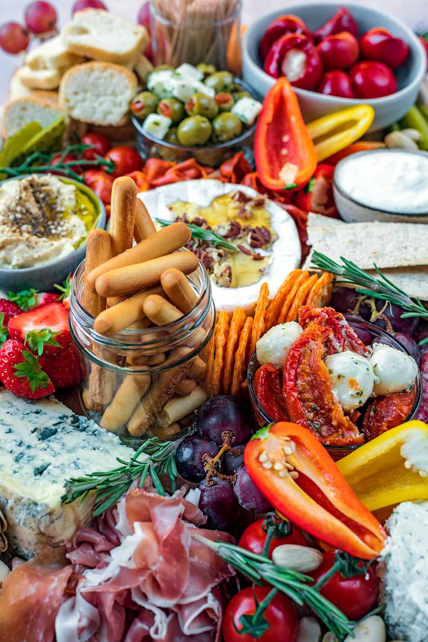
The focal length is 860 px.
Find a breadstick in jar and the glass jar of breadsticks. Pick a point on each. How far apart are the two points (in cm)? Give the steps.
Breadstick in jar: at (143, 273), depth ≈ 45.7 cm
Glass jar of breadsticks: at (140, 327), depth ≈ 46.9 cm
Offset in the image plane ≈ 2.9 cm
Depth offset = 46.9 − 45.7 = 1.2 cm
Distance = √(offset in the image plane² + depth offset²) = √(2.9² + 1.2²) = 3.1 cm
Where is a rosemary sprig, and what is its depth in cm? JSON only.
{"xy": [283, 583], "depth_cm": 41.9}
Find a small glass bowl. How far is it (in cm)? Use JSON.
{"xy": [358, 329], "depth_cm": 54.6}
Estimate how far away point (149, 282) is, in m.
0.462
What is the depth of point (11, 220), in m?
0.618
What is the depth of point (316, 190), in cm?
68.9
